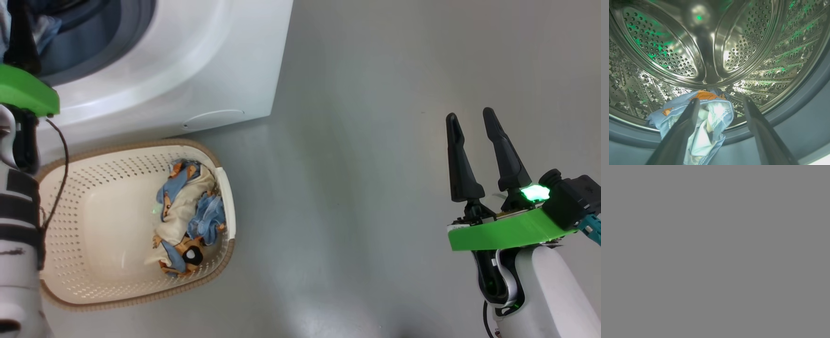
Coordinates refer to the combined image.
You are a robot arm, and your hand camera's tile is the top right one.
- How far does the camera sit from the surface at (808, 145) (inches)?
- It's about 4.2 inches away.
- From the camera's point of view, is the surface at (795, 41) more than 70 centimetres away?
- no
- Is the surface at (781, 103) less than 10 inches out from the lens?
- yes
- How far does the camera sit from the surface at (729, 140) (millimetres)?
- It's 178 millimetres away.
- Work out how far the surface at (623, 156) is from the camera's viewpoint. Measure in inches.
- That's 5.3 inches.
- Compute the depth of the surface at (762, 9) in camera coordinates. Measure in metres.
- About 0.349 metres.
